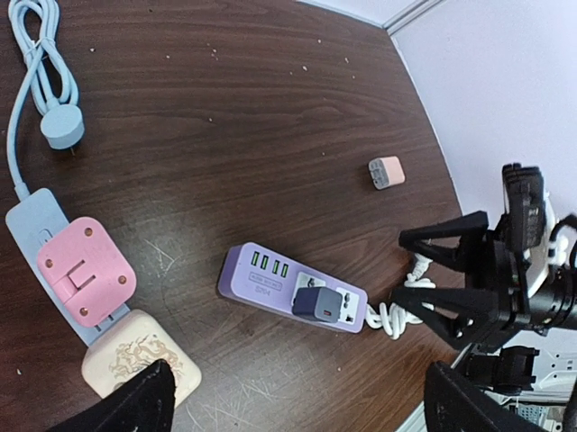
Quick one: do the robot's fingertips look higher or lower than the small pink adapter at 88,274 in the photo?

lower

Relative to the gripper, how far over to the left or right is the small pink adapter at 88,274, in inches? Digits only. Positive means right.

-5.5

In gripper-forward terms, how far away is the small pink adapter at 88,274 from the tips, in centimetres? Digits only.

7.4

